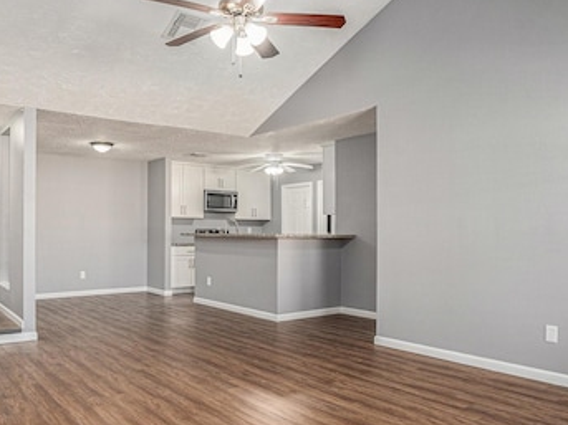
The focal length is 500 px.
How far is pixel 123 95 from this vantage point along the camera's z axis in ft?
18.1

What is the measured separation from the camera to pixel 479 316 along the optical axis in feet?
14.5

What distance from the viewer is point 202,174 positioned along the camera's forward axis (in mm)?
9495

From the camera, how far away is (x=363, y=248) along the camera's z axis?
6966 mm

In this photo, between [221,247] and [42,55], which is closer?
[42,55]

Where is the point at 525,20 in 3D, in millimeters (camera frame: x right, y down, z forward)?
(1891, -1514, 4265)

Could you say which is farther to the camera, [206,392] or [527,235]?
[527,235]

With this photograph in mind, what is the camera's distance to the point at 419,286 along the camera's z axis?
192 inches

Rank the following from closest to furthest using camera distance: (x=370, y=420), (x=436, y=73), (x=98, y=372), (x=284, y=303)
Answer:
1. (x=370, y=420)
2. (x=98, y=372)
3. (x=436, y=73)
4. (x=284, y=303)

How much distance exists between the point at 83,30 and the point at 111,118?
155 cm

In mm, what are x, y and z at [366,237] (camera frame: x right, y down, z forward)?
(1102, 355, 6955)

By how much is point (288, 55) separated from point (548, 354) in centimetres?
381

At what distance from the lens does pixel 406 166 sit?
16.6 ft

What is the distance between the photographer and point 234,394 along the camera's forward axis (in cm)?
350

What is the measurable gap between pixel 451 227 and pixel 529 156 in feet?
2.82

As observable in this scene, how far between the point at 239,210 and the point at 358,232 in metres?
3.62

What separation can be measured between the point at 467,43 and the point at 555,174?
1.39 m

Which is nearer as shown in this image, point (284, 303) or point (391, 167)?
point (391, 167)

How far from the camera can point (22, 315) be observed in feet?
17.0

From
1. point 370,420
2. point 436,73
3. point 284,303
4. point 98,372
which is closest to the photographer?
point 370,420

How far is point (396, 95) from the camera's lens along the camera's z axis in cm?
515

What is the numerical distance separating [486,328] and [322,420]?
6.53 ft

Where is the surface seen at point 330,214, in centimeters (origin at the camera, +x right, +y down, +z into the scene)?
(67, 4, 764)
